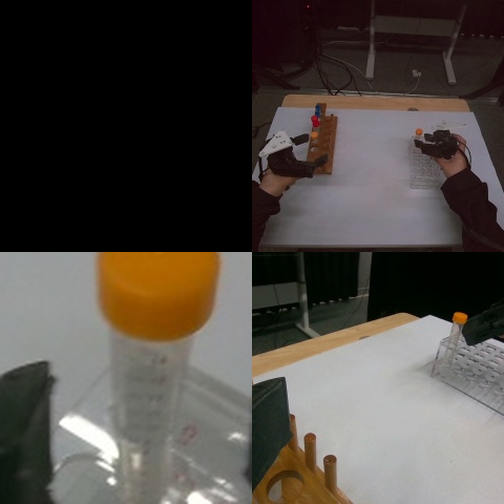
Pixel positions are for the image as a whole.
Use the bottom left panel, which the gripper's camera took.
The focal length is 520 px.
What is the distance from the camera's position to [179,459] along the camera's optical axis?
0.194 meters

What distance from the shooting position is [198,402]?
0.688 ft

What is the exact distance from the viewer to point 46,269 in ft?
0.841

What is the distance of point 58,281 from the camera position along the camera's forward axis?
25.1 centimetres

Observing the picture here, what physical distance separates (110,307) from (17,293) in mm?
169

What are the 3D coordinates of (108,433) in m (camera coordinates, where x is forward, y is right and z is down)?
(0.202, -0.007, 0.022)

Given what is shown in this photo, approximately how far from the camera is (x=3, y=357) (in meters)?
0.225

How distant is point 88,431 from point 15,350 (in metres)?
0.053

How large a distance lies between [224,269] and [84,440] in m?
0.113

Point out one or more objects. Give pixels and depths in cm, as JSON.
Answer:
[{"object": "orange-capped tube", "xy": [150, 346], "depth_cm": 9.0}]

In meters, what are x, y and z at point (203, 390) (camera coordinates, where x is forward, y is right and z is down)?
(0.213, 0.031, 0.005)

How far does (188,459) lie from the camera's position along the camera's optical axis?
194 millimetres

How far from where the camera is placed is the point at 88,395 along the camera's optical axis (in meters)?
0.213

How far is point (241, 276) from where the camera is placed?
251 millimetres

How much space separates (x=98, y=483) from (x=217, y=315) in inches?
3.82
